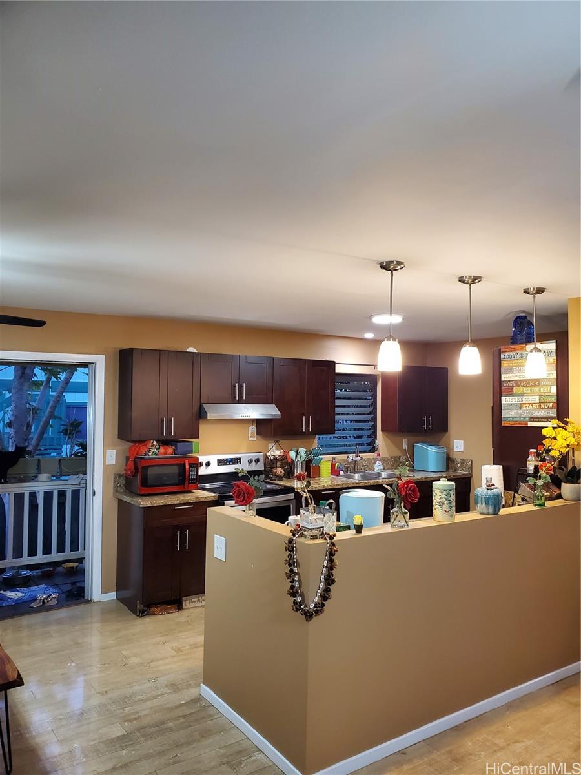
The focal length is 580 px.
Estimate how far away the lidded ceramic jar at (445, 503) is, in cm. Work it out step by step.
Endpoints: (443, 478), (444, 522)
Real span ≈ 23.8 cm
Apparent span = √((444 − 443)² + (522 − 478)²) = 44 px
Depth = focal length × real span ÷ apparent span = 580 × 23.8 ÷ 44 = 313.7 cm
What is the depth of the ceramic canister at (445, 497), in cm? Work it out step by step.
Endpoints: (443, 478), (444, 522)
Real span ≈ 23.9 cm
Apparent span = √((444 − 443)² + (522 − 478)²) = 44 px
Depth = focal length × real span ÷ apparent span = 580 × 23.9 ÷ 44 = 315.0 cm
